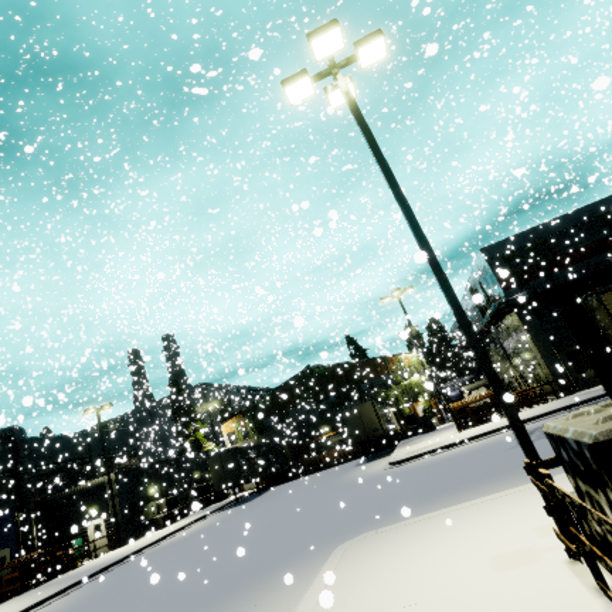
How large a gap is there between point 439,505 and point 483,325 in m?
27.0

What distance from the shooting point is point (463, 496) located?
14313 mm

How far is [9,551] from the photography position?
32860 mm

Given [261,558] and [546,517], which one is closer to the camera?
[546,517]

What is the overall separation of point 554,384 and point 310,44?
29.9m

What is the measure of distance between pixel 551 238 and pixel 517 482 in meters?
24.7

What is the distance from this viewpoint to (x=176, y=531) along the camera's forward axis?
3185 cm

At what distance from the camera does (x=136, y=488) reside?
36489 mm

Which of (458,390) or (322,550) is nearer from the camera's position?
(322,550)

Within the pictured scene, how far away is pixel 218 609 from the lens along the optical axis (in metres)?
11.2

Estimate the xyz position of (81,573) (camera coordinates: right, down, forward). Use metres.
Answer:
(-12.56, 14.57, 25.54)

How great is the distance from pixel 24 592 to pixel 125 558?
18.5 feet

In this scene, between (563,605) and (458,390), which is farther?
(458,390)

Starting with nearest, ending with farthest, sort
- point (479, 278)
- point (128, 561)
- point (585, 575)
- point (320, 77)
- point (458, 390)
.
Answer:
point (585, 575) < point (320, 77) < point (128, 561) < point (479, 278) < point (458, 390)

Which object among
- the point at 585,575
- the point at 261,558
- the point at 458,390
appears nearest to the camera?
the point at 585,575

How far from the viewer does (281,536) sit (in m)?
17.9

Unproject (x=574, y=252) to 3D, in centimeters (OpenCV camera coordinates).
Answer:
(1821, -395, 3296)

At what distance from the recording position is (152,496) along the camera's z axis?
1498 inches

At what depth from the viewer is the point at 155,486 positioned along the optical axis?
3726 centimetres

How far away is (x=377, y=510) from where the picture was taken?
16.5 meters

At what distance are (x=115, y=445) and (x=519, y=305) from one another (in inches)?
1605

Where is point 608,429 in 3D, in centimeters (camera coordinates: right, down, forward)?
(261, 104, 439)

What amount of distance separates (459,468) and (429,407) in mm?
30968
